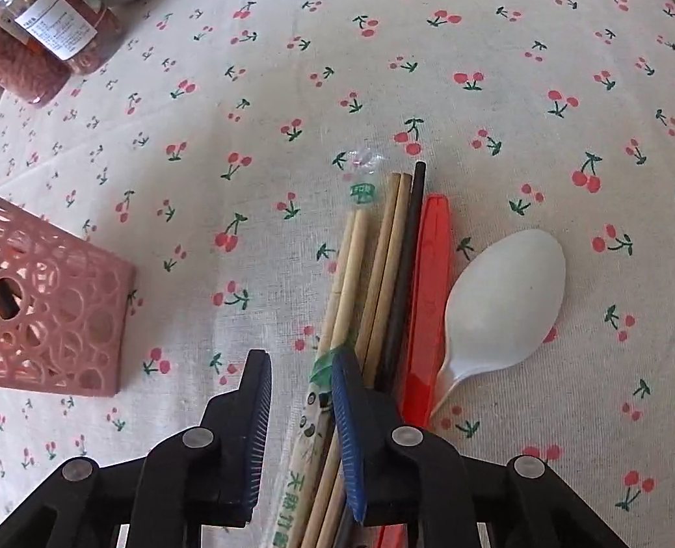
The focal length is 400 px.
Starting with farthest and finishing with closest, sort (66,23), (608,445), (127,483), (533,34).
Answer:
(66,23)
(533,34)
(608,445)
(127,483)

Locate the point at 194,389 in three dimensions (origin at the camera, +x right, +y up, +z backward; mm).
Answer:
(-58, -48, -152)

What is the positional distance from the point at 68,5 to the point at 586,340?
13.75 inches

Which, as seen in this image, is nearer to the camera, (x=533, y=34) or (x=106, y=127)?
(x=533, y=34)

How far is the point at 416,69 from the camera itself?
0.164 m

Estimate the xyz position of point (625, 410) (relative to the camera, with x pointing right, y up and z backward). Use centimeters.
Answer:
(10.0, -4.7, -10.6)

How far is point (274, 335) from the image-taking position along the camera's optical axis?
15.0cm

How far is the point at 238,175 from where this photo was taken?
0.573ft

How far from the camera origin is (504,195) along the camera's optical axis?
0.139 meters

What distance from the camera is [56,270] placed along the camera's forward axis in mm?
133

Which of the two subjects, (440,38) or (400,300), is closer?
(400,300)

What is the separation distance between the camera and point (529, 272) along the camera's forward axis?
119 millimetres

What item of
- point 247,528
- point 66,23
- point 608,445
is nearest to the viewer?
point 608,445

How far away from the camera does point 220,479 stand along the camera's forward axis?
0.069 meters

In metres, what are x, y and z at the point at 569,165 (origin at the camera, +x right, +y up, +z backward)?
(0.092, 0.041, -0.134)

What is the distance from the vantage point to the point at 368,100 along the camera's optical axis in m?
0.166

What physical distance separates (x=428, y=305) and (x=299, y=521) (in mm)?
86

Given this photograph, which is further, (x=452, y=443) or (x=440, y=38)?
(x=440, y=38)

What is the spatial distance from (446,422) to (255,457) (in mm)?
71

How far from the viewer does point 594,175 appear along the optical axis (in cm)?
13.0

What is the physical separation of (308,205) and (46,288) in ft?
0.370

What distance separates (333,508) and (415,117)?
152 mm

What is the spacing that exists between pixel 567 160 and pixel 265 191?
0.127 metres
